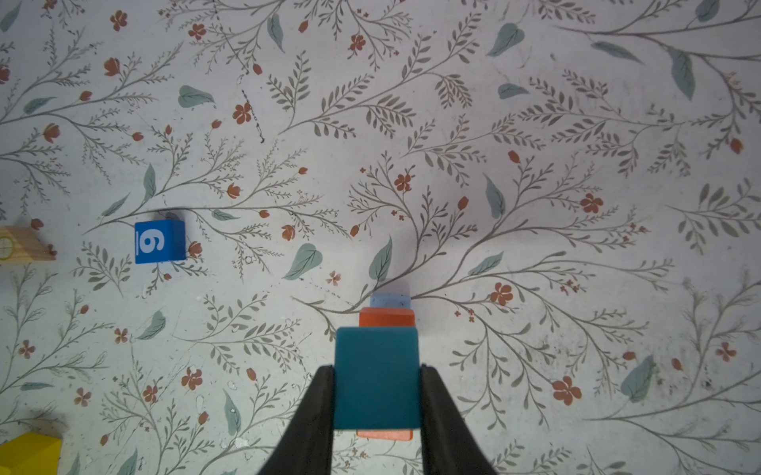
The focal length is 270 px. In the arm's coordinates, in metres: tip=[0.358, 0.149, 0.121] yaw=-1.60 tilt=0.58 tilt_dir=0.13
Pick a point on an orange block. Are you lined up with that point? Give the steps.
Orange block: at (373, 317)
Spot straight below the gripper: (375, 382)
Gap right in the image ≈ -0.005 m
Gap up in the image ≈ 0.013 m
Image right, in the arm's axes = (cos(yaw), sin(yaw)) = (cos(-1.60), sin(-1.60)) = (-0.029, -1.000)
Image up, in the arm's axes = (-sin(yaw), cos(yaw)) = (1.000, -0.029)
Move = gap right × image right + gap up × image up = -0.005 × (-0.029, -1.000) + 0.013 × (1.000, -0.029) = (0.013, 0.005) m
Goal = tip + move = (0.358, 0.149) + (0.013, 0.005) = (0.371, 0.154) m
Length of the move = √(0.013² + 0.005²) = 0.014 m
Lined up (within 0.02 m)? 0.014 < 0.02, so yes
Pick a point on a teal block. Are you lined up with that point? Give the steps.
Teal block: at (376, 352)
Spot straight below the gripper: (375, 382)
Gap right in the image ≈ 0.001 m
Gap up in the image ≈ 0.012 m
Image right, in the arm's axes = (cos(yaw), sin(yaw)) = (cos(-1.60), sin(-1.60)) = (-0.029, -1.000)
Image up, in the arm's axes = (-sin(yaw), cos(yaw)) = (1.000, -0.029)
Move = gap right × image right + gap up × image up = 0.001 × (-0.029, -1.000) + 0.012 × (1.000, -0.029) = (0.012, -0.001) m
Goal = tip + move = (0.358, 0.149) + (0.012, -0.001) = (0.370, 0.148) m
Length of the move = √(0.012² + (-0.001)²) = 0.012 m
Lined up (within 0.02 m)? 0.012 < 0.02, so yes
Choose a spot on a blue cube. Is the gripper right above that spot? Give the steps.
Blue cube: at (159, 236)
Spot straight below the gripper: (375, 382)
Gap right in the image ≈ -0.173 m
Gap up in the image ≈ 0.059 m
Image right, in the arm's axes = (cos(yaw), sin(yaw)) = (cos(-1.60), sin(-1.60)) = (-0.029, -1.000)
Image up, in the arm's axes = (-sin(yaw), cos(yaw)) = (1.000, -0.029)
Move = gap right × image right + gap up × image up = -0.173 × (-0.029, -1.000) + 0.059 × (1.000, -0.029) = (0.064, 0.171) m
Goal = tip + move = (0.358, 0.149) + (0.064, 0.171) = (0.422, 0.320) m
Length of the move = √(0.064² + 0.171²) = 0.183 m
Lined up (within 0.02 m)? 0.183 ≥ 0.02, so no
